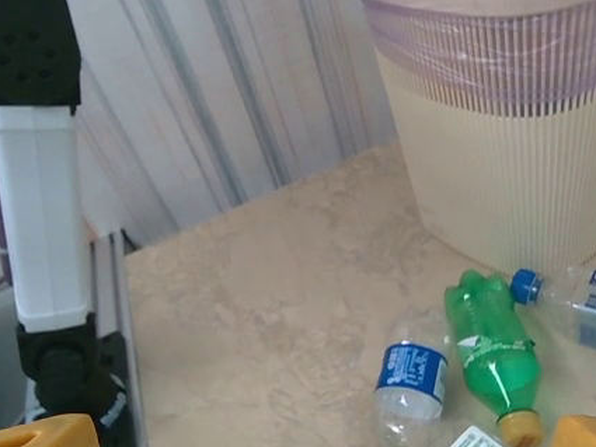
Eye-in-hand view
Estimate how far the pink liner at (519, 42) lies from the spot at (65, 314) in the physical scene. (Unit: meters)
Looks like 0.412 m.
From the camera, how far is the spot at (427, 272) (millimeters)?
About 594 mm from the camera.
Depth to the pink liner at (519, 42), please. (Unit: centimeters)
Around 37.2 cm.
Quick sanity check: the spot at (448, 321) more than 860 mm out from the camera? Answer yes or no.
No
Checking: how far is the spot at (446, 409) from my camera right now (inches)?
Roughly 18.1 in from the viewpoint.
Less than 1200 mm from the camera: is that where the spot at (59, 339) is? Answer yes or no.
Yes
